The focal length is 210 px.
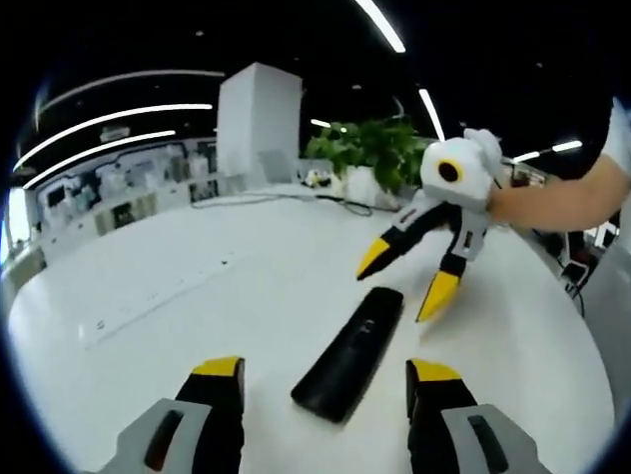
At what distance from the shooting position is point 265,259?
313 mm

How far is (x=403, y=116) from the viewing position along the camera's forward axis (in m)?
0.602

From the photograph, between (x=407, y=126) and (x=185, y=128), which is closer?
(x=407, y=126)

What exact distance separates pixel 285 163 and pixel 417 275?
1.977m

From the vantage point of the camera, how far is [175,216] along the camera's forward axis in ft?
1.939

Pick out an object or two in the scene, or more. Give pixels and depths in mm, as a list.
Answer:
- round white bench (217, 307): 204 mm
- thin grey strip (157, 302): 199 mm
- long black rectangular remote control (350, 353): 139 mm
- leafy green plant (371, 149): 560 mm
- white glove (484, 149): 150 mm
- white planter (358, 184): 679 mm

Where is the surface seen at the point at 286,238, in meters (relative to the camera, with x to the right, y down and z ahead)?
(-0.055, 0.003, 0.394)

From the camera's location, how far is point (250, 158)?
116.35 inches

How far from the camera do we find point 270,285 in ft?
0.812

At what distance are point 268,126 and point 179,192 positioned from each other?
5.474ft

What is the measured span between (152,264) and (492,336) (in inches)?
19.48

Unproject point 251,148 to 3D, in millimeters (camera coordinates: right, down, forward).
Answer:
(-973, -1333, 2896)

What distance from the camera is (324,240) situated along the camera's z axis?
0.388 meters

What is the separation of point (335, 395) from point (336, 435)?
0.094 ft

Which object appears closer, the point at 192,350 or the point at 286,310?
the point at 192,350

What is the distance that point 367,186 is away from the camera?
661 mm

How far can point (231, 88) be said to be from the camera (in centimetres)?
278.2
